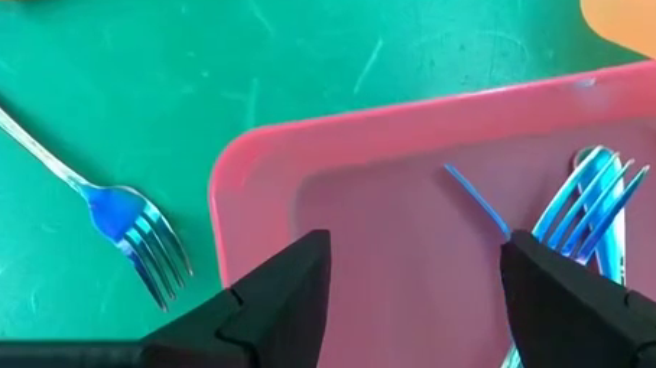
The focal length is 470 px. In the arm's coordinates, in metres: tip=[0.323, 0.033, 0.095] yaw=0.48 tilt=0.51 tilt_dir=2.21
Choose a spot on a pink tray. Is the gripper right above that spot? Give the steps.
Pink tray: at (335, 170)
Spot straight below the gripper: (417, 246)
Offset right in the picture ≈ -0.035 m
Offset up in the picture ≈ 0.034 m
Picture right, in the arm's axes = (cos(yaw), sin(yaw)) = (cos(0.48), sin(0.48)) = (0.887, 0.462)
Picture up, in the arm's axes = (-sin(yaw), cos(yaw)) = (-0.462, 0.887)
Move = offset right × picture right + offset up × picture up = -0.035 × (0.887, 0.462) + 0.034 × (-0.462, 0.887) = (-0.047, 0.014) m
Goal = tip + move = (0.323, 0.033) + (-0.047, 0.014) = (0.276, 0.047) m
Distance to move = √((-0.047)² + 0.014²) = 0.049 m
Lined up (within 0.02 m)? 0.049 ≥ 0.02, so no
